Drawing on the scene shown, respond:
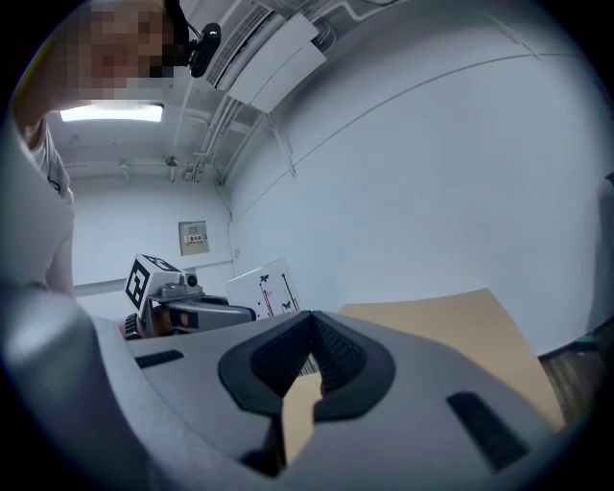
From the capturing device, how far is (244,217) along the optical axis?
2.069m

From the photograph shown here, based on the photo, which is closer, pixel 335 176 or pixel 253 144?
pixel 335 176

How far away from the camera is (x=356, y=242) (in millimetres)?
1030

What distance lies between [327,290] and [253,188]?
160.2 centimetres

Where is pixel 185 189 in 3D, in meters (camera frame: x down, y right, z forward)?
(-0.909, -2.145, 1.965)

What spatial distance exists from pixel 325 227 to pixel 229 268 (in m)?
1.926

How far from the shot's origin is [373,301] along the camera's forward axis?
97.5 centimetres

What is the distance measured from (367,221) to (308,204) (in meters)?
0.553

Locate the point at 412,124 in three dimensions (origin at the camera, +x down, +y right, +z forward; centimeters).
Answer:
(-76.5, 65.9, 66.6)

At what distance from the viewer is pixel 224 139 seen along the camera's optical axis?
5.626 feet

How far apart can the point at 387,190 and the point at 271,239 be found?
1298 millimetres

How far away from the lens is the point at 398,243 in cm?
84.3

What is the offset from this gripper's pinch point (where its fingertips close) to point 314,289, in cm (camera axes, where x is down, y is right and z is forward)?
(39.0, 4.5, 121.9)

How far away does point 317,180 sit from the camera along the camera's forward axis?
119.2cm

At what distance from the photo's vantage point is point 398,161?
77.6 centimetres

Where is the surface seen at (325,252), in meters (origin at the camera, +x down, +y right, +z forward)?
(0.089, 0.130, 1.206)

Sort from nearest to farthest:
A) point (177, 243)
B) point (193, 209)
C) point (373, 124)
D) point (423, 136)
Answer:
point (423, 136), point (373, 124), point (177, 243), point (193, 209)

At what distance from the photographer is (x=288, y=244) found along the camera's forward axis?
58.52 inches

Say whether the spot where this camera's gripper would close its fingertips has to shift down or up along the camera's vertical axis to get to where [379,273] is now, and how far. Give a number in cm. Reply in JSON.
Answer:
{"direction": "down", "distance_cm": 16.7}

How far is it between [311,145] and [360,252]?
41.10 inches

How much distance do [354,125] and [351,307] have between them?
1.407 meters

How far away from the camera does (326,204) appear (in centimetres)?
115.6

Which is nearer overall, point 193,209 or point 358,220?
point 358,220

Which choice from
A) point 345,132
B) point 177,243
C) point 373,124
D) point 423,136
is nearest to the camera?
point 423,136

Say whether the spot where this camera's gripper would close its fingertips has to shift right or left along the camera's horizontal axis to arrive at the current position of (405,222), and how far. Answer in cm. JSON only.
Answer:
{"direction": "right", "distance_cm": 59.8}

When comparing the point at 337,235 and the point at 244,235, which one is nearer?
the point at 337,235

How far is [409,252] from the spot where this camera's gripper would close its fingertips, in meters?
0.938
